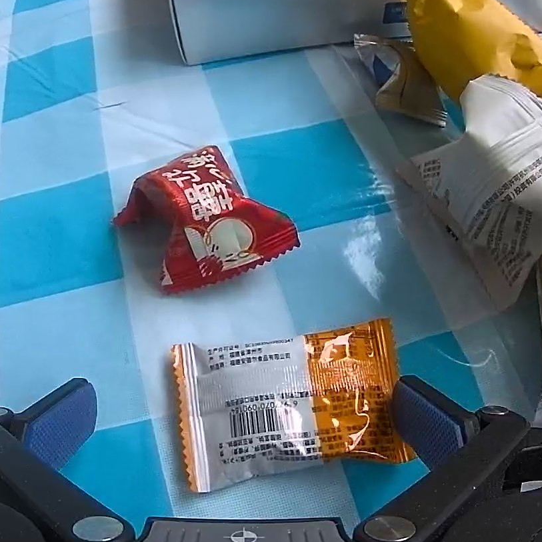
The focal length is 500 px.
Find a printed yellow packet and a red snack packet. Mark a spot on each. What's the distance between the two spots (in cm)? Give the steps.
Printed yellow packet: pixel (279, 406), depth ≈ 14.8 cm
Red snack packet: pixel (224, 234), depth ≈ 16.7 cm
Difference in the image plane ≈ 5.6 cm
Depth difference = 16.7 - 14.8 = 1.9 cm
Distance = √(difference in the image plane² + depth difference²) = √(5.6² + 1.9²) = 5.9 cm
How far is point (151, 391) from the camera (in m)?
0.16
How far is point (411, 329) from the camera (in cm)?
17.0
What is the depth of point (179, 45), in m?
0.26
